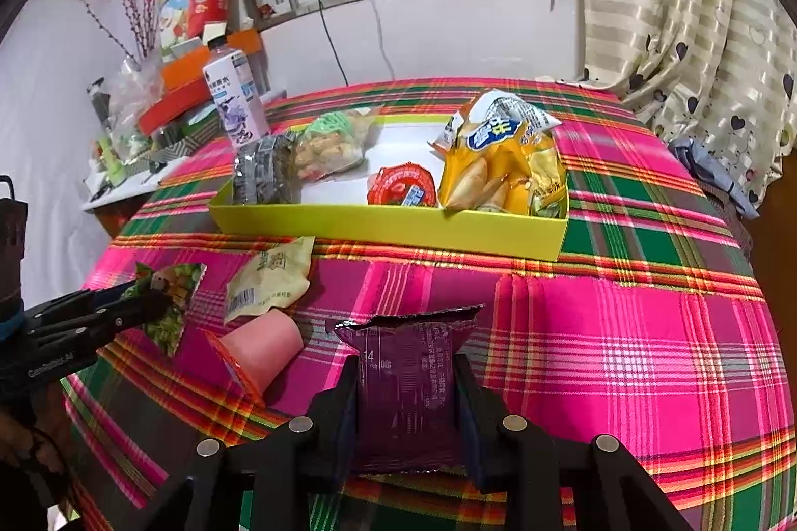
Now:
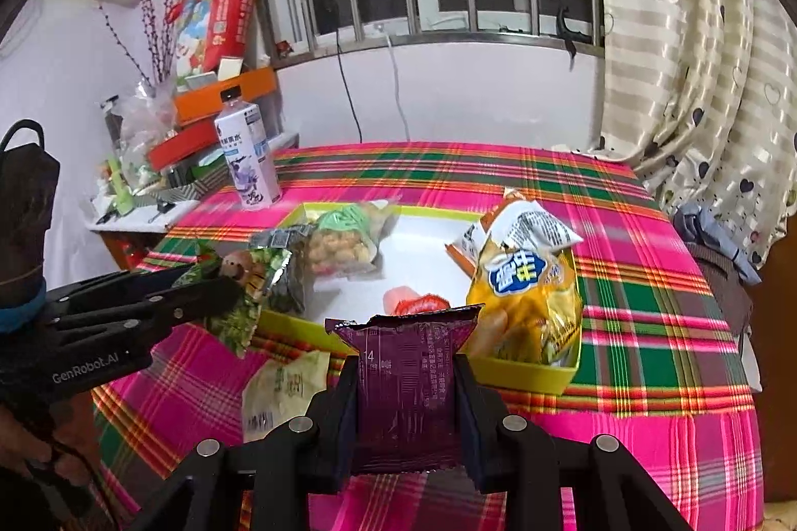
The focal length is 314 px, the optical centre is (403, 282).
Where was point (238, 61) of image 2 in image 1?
[221, 25]
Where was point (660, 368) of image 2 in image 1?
[659, 247]
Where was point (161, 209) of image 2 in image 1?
[154, 170]
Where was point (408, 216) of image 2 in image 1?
[391, 124]
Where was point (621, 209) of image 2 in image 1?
[606, 124]
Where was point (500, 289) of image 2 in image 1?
[477, 146]
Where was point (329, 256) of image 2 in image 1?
[314, 158]
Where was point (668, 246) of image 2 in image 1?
[657, 153]
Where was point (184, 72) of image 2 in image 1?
[169, 42]
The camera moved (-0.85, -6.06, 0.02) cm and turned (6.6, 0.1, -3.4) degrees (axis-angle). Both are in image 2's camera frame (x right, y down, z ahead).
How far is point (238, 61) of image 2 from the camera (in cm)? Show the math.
In image 1: (221, 25)
Lens distortion: too large to triangulate
Estimated depth ≈ 53.4 cm
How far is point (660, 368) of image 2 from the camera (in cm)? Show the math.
In image 1: (659, 247)
Lens distortion: too large to triangulate
Estimated depth ≈ 17.3 cm
